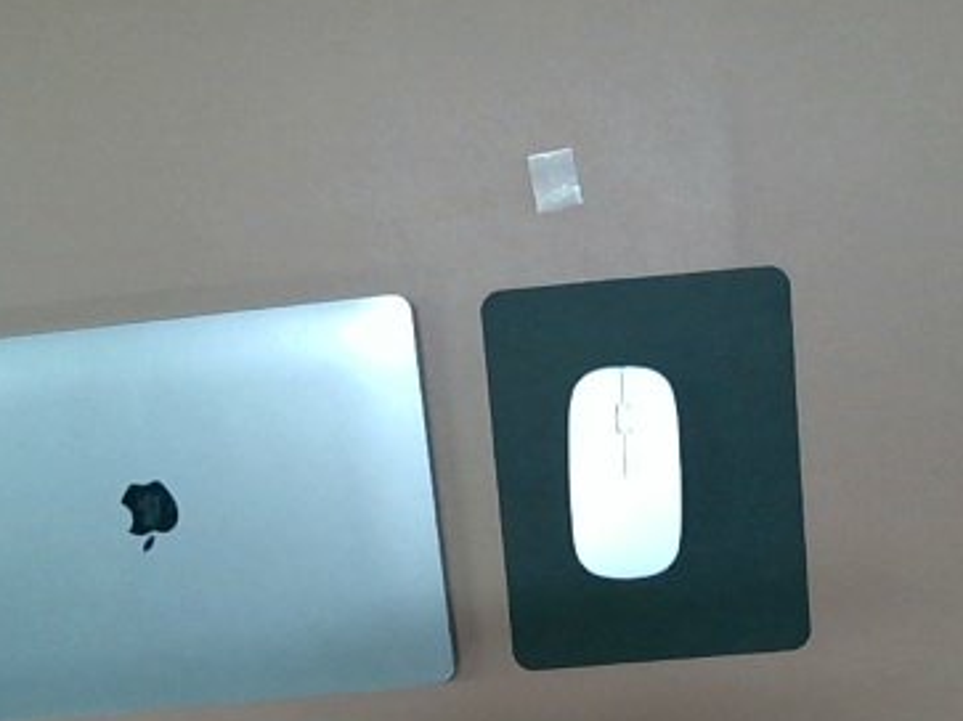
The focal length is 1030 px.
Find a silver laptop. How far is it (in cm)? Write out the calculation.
Location: (160, 512)
Opposite edges: (136, 323), (178, 703)
Size in pixels = √((178 − 136)² + (703 − 323)²) = 382 px
Physical size ≈ 20.9 cm
Distance from the camera = focal length × physical size / size in pixels = 1030 × 20.9 / 382 = 56.4 cm
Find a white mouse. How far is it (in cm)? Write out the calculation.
Location: (627, 465)
Opposite edges: (624, 367), (624, 579)
Size in pixels = 579 − 367 = 212 px
Physical size ≈ 11.5 cm
Distance from the camera = focal length × physical size / size in pixels = 1030 × 11.5 / 212 = 55.9 cm
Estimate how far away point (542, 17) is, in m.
0.524
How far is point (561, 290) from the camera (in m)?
0.541
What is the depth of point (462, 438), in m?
0.554
